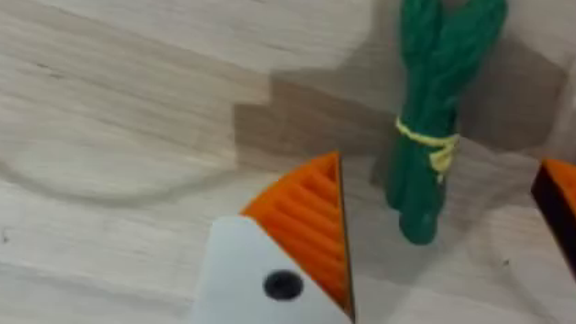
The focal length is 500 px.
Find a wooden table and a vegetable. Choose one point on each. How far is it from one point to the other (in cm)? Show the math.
Wooden table: pixel (50, 94), depth ≈ 18.7 cm
Vegetable: pixel (435, 99), depth ≈ 16.9 cm
Offset across the image ≈ 14.0 cm
Depth offset = 18.7 - 16.9 = 1.8 cm
Total distance = √(offset across the image² + depth offset²) = √(14.0² + 1.8²) = 14.1 cm
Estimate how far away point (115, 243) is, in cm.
22.8
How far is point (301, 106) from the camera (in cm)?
19.3
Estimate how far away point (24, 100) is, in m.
0.188
